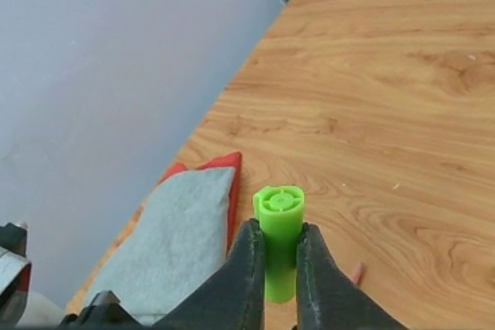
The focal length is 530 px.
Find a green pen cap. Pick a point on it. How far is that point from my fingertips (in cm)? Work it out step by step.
Where the fingertips would meet: pixel (265, 234), depth: about 14.9 cm
Green pen cap: pixel (279, 205), depth: about 13.1 cm
Forward = object depth - fingertip depth = 13.1 - 14.9 = -1.8 cm
Right of the fingertips: about 0.4 cm
Down from the fingertips: about -0.9 cm
Straight-line distance = sqrt(forward^2 + right^2 + down^2) = sqrt((-1.8)^2 + 0.4^2 + (-0.9)^2) = 2.1 cm
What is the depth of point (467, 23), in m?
0.574
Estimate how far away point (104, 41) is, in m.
0.776
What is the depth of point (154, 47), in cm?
82.2
